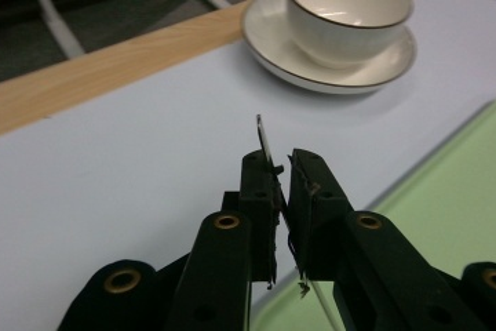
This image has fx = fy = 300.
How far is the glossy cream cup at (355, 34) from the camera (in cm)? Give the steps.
Real size: about 9.6 cm
Endpoints: (291, 34), (400, 34)
Apparent size = 400 - 291 = 109 px
Distance = focal length * real size / apparent size = 300 * 9.6 / 109 = 26.4 cm
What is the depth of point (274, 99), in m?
0.291
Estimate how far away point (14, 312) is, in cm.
17.5
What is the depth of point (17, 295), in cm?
18.0
